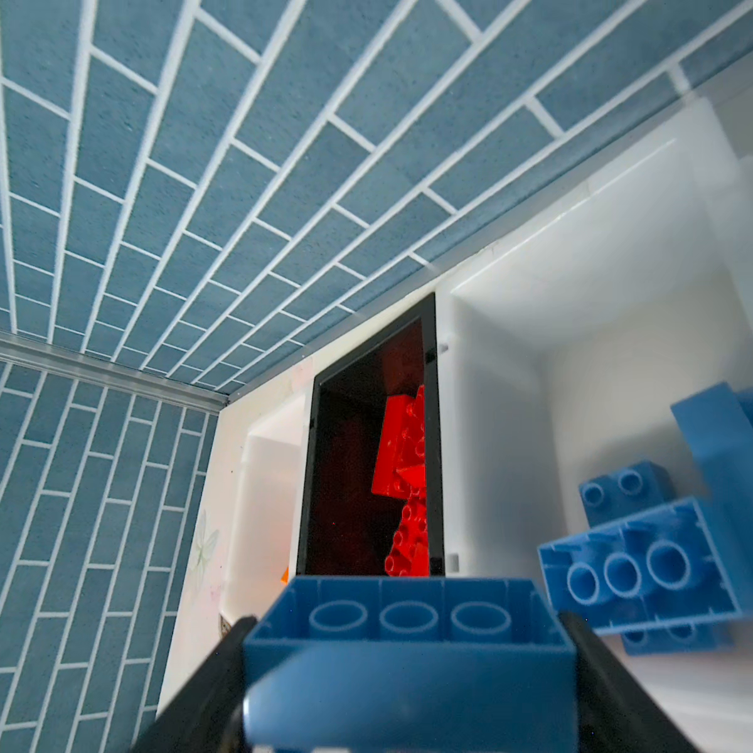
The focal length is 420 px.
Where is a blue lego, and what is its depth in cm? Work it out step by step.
Location: (381, 662)
Edge pixels: (244, 662), (574, 665)
Size in pixels = √((574 - 244)² + (665 - 662)²) = 330 px
Actual size ≈ 5.7 cm
Distance from the camera = focal length · actual size / size in pixels = 420 · 5.7 / 330 = 7.3 cm
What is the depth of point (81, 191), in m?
0.345
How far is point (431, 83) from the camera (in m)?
0.251
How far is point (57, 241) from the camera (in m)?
0.411
